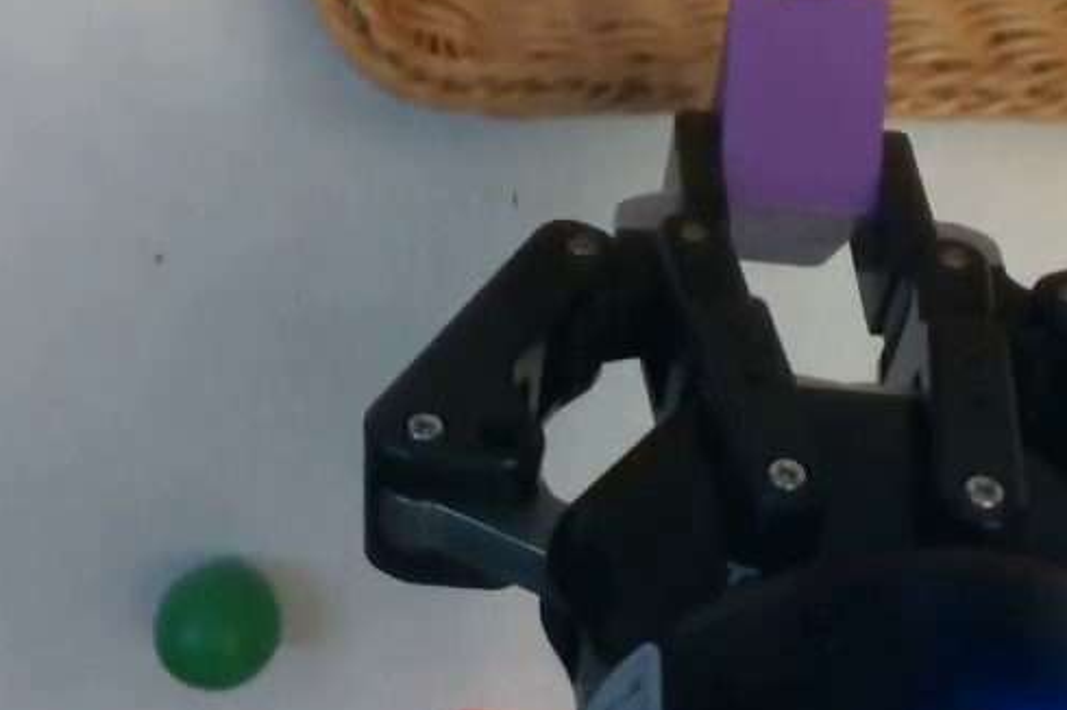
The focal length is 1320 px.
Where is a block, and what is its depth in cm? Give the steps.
Location: (802, 120)
Edge pixels: (719, 121), (882, 129)
Apparent size = √((882 − 719)² + (129 − 121)²) = 163 px
Real size ≈ 2.6 cm
Depth = focal length × real size ÷ apparent size = 1320 × 2.6 ÷ 163 = 21.1 cm
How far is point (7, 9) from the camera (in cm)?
37.0
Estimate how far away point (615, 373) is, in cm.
43.8
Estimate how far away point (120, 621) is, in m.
0.494
